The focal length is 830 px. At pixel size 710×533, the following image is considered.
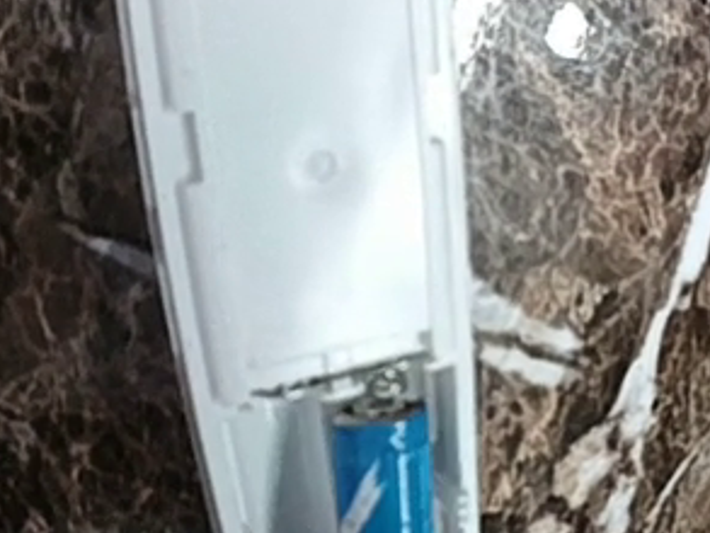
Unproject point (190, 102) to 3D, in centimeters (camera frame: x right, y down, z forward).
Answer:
(-1.4, -1.3, 6.7)

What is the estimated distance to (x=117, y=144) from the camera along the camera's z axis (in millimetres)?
88

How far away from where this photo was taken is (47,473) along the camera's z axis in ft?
0.32

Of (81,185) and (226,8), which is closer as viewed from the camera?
(226,8)

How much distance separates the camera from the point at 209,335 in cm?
7.4

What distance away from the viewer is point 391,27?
7.0 centimetres

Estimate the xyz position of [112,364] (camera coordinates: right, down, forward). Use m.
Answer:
(-0.029, 0.011, 0.095)

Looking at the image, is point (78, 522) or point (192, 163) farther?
point (78, 522)

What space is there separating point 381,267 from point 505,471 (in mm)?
56

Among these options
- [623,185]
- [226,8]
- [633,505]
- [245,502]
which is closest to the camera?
[226,8]

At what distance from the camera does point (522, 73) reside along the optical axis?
10.2 cm

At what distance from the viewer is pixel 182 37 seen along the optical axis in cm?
6.5

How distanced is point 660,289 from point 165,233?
3.13 inches

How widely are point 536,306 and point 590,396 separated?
19 millimetres

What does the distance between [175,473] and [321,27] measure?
0.199 ft

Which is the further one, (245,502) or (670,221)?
(670,221)

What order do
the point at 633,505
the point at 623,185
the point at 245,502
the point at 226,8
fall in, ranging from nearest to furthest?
the point at 226,8
the point at 245,502
the point at 623,185
the point at 633,505

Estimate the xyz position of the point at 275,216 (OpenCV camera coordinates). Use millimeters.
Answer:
(-7, -4, 72)

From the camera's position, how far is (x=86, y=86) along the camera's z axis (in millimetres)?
85

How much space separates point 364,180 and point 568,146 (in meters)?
0.04

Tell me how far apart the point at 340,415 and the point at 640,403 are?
63 mm

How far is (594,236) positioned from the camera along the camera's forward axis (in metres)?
0.11

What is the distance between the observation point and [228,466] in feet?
0.27
